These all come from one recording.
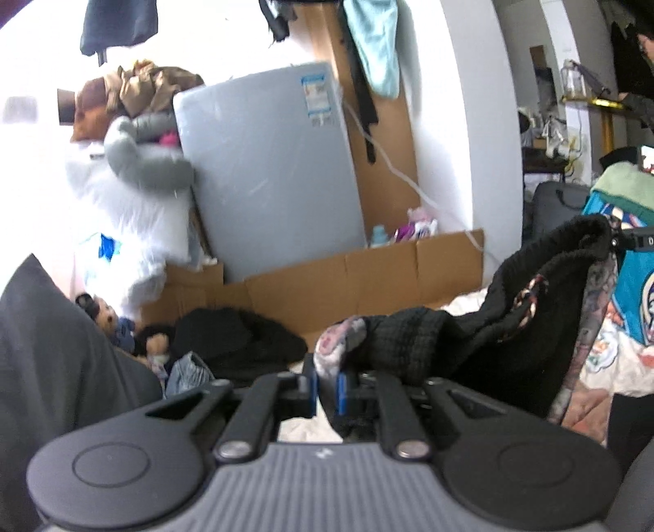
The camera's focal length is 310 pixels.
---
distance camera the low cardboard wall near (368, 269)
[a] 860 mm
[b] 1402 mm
a
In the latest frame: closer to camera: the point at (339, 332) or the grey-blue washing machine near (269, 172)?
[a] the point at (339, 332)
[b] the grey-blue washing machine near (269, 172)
a
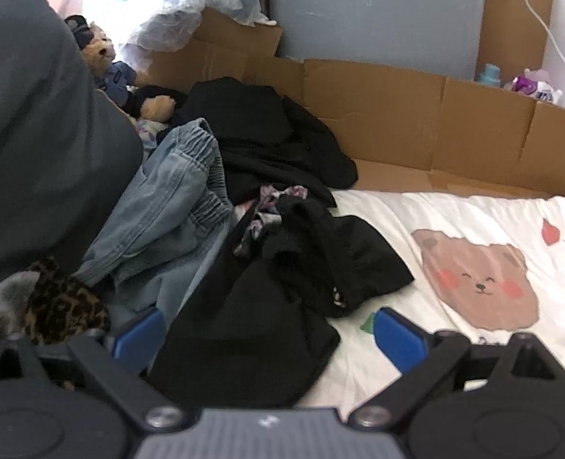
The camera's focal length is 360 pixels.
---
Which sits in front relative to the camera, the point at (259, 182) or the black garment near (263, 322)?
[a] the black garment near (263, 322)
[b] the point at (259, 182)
a
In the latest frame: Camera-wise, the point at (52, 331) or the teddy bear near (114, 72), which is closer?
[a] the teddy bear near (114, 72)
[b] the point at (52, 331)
b
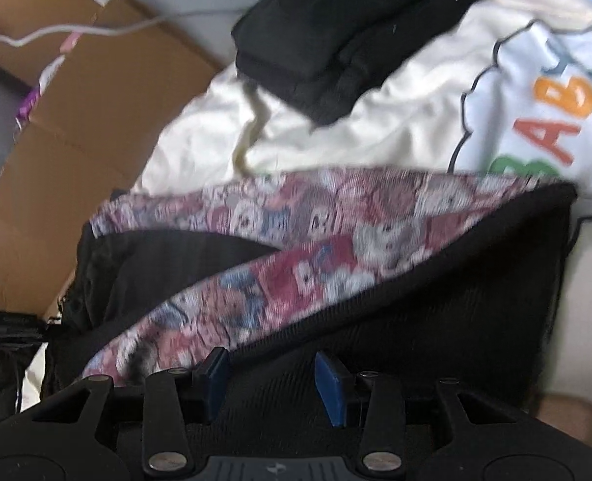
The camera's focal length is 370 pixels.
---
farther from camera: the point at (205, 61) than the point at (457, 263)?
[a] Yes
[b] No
a
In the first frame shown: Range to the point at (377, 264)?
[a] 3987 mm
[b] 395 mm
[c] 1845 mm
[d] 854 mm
d
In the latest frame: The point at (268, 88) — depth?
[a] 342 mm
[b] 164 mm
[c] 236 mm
a
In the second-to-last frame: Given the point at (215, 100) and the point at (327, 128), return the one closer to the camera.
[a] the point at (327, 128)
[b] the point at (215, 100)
b
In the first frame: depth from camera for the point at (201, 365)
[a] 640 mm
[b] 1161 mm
a
